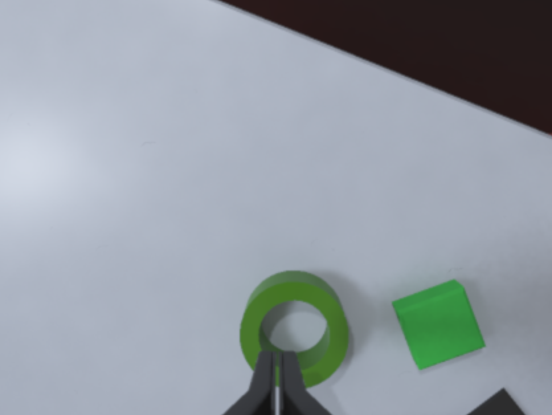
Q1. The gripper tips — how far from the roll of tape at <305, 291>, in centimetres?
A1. approximately 5.0 cm

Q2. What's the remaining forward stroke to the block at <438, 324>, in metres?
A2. approximately 0.047 m

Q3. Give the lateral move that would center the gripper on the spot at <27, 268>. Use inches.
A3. 4.9 in to the left

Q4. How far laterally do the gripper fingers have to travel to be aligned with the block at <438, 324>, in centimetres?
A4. 7.3 cm to the right

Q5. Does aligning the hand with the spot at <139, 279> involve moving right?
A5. nope

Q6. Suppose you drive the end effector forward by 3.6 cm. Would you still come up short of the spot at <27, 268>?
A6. yep

